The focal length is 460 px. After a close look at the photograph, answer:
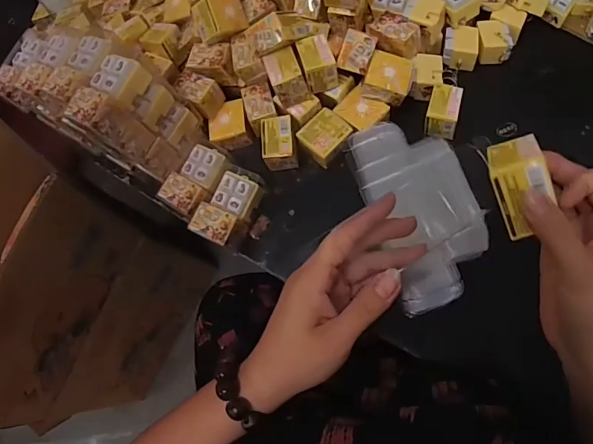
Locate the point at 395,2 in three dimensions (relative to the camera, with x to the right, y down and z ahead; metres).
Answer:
(0.109, -0.261, 0.488)

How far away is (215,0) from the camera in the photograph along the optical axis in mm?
471

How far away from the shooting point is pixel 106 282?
0.728 m

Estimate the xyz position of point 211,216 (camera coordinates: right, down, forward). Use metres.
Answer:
(-0.093, -0.006, 0.496)

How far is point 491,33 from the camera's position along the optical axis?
497 mm

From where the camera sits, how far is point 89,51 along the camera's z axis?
0.422 m

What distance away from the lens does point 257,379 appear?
301mm

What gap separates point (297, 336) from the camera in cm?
29.0

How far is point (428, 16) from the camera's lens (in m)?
0.472

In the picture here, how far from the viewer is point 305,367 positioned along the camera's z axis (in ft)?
0.944

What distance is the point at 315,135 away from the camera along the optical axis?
1.677ft
